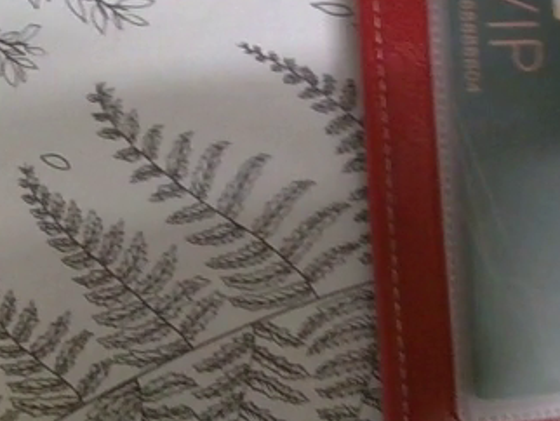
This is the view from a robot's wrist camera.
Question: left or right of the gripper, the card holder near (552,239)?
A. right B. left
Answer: A

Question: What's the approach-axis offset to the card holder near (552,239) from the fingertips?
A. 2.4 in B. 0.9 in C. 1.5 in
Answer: C

